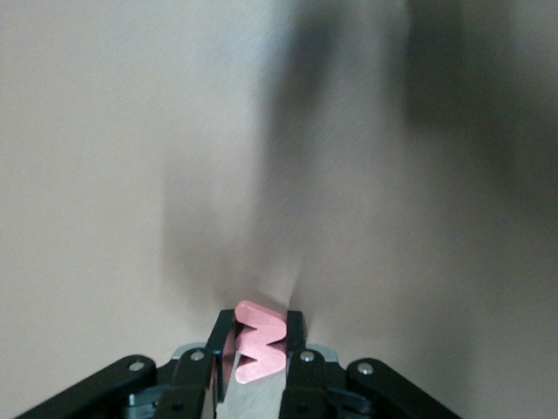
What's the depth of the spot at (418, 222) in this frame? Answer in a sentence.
The spot at (418, 222) has a depth from the camera of 15.4cm.

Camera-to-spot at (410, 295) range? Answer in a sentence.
The distance from the camera to the spot at (410, 295) comes out to 15.4cm.

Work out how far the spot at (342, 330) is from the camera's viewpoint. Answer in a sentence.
The camera sees the spot at (342, 330) at a depth of 15.7cm.

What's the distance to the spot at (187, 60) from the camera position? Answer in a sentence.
Measured from the camera, the spot at (187, 60) is 16.3cm away.

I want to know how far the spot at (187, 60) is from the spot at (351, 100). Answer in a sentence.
The spot at (187, 60) and the spot at (351, 100) sit about 8.2cm from each other.

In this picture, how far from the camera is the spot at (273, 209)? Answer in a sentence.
Seen from the camera, the spot at (273, 209) lies at a depth of 16.0cm.

